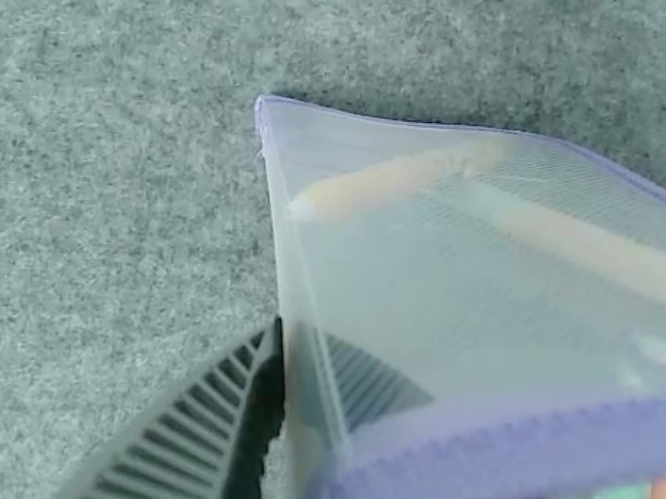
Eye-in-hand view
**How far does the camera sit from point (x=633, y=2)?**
about 0.279 m

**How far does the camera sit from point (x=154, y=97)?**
about 0.264 m

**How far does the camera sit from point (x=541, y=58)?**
about 0.276 m

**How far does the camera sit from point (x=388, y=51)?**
about 0.271 m

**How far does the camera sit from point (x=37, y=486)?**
about 0.265 m

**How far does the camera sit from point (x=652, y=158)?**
about 0.281 m

